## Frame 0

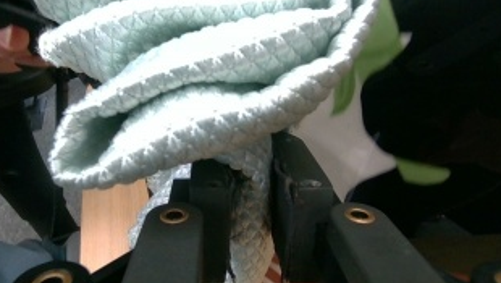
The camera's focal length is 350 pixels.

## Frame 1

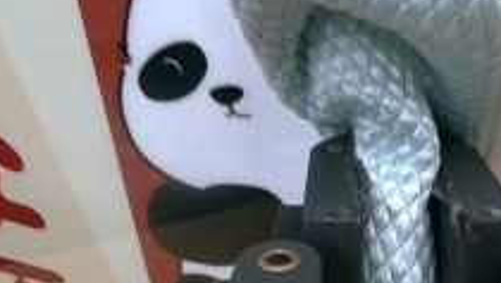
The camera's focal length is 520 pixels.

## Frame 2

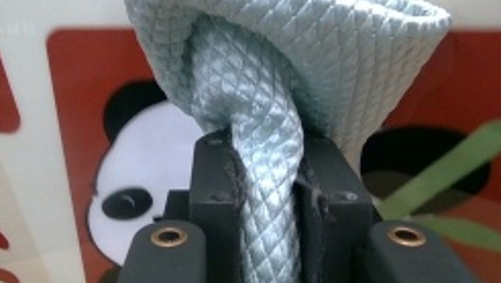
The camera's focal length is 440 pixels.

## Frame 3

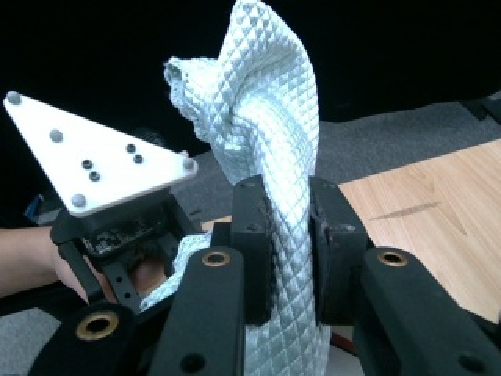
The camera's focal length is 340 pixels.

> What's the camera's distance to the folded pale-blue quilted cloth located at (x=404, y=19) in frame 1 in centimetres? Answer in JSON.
{"answer_cm": 7.5}
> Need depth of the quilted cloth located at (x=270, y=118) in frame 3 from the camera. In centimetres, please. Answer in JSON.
{"answer_cm": 10.6}
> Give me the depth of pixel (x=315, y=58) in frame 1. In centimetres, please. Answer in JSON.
{"answer_cm": 8.8}
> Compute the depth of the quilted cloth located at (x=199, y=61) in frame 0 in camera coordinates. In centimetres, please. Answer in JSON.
{"answer_cm": 6.7}
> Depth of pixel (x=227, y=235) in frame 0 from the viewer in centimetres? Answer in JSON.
{"answer_cm": 7.8}
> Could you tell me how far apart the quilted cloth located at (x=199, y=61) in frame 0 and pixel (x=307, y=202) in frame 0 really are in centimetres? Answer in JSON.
{"answer_cm": 3.6}
